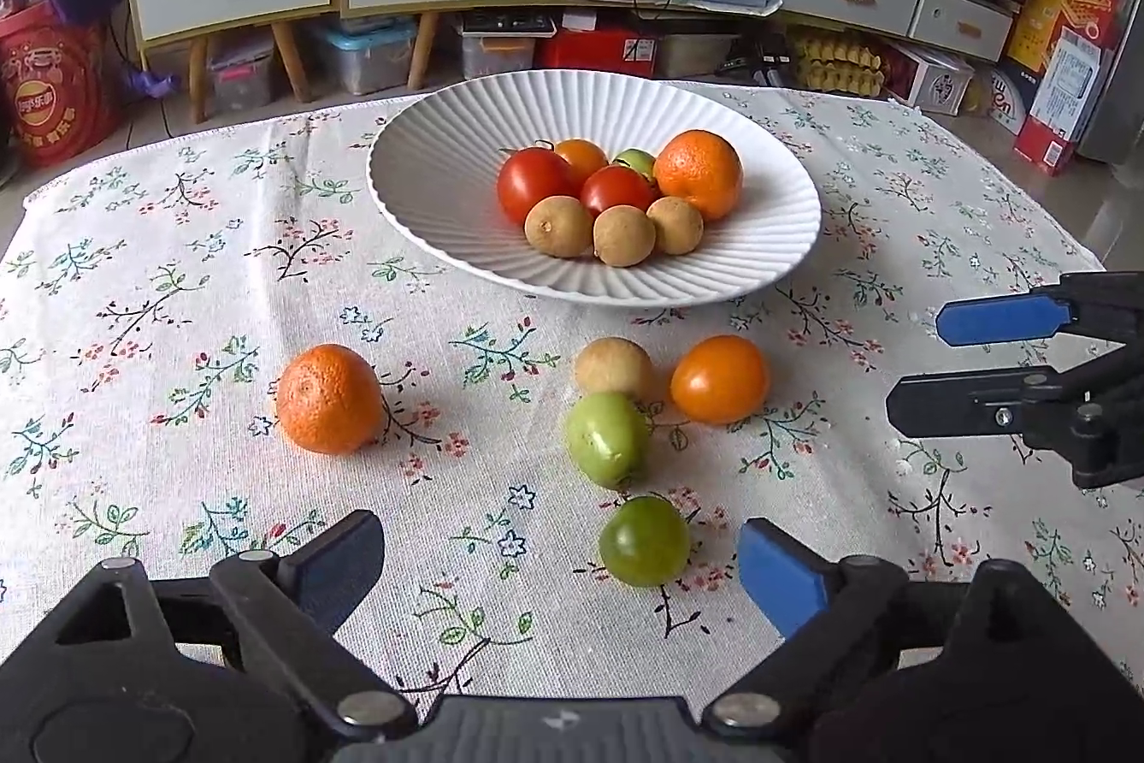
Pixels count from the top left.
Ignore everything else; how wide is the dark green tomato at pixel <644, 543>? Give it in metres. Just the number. 0.027
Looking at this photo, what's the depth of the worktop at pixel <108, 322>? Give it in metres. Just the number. 0.239
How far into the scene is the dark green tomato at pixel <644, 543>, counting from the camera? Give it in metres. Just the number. 0.177
